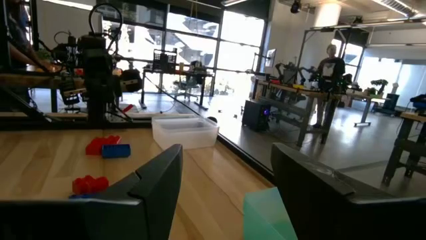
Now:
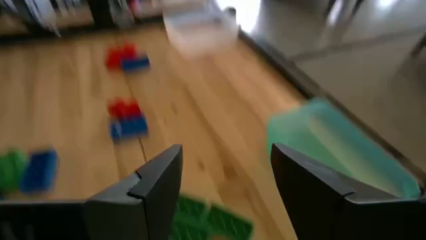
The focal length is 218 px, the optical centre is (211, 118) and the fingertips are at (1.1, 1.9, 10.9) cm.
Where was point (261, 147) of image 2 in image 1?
[240, 234]
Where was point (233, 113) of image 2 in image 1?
[208, 202]
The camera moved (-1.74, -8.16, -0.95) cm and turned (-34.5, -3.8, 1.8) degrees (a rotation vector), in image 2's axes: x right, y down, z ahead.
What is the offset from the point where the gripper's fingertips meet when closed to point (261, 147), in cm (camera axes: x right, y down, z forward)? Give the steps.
In image 1: (240, 234)
Lens distortion: small
With the camera's turn undone = (240, 234) rotated by (34.5, 3.8, -1.8) degrees = (252, 93)
Parallax in y = 93 - 147 = -54 px
Pixels from centre = 93 - 118 = -25 px
Depth = (focal length * move down - pixels from centre * move ahead) / parallax = (218 * (-8.16) - (-25) * (-0.95)) / (-54) = (-1778.88 - 23.75) / (-54) = -1802.63 / (-54) = 33.4 cm
Right of the camera ~ 7.8 cm
Down from the camera ~ 4.4 cm
Offset = (right, down, depth) - fingertips = (7.8, 4.4, 33.4) - (1.1, 1.9, 10.9) = (6.7, 2.5, 22.5) cm
Between the fingers? no
